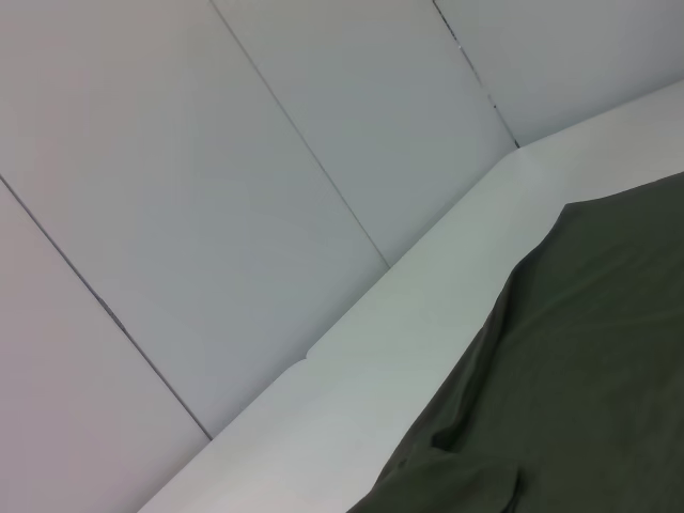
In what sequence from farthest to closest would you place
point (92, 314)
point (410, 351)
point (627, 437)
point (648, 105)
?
point (648, 105), point (92, 314), point (410, 351), point (627, 437)

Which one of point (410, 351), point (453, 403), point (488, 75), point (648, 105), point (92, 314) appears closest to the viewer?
point (453, 403)

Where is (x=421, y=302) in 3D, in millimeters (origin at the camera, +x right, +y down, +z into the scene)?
(91, 54, 801)

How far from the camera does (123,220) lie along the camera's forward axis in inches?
32.94

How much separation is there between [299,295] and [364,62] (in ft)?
1.342

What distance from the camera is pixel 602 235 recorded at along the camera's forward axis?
0.640 meters

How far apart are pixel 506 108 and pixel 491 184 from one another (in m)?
0.174

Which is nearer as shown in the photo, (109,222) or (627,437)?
(627,437)

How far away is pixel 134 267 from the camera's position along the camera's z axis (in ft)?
2.748

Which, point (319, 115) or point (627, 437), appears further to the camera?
point (319, 115)

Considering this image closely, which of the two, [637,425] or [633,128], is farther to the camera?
[633,128]

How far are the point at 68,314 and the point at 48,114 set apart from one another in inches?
9.70

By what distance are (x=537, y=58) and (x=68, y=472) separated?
92.9cm

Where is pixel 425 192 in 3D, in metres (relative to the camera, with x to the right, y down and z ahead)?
(0.136, -0.117, 1.126)

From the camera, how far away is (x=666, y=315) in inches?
18.03

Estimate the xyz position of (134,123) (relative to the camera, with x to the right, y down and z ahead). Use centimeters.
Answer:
(-28.1, -18.0, 85.8)

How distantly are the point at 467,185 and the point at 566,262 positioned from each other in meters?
0.561

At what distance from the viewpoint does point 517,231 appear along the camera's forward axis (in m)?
0.814

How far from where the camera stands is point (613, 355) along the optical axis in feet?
1.488

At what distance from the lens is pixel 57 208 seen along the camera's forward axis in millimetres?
796

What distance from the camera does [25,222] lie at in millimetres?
774

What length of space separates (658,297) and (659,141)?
0.376m

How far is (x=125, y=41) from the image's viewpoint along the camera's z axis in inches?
34.01
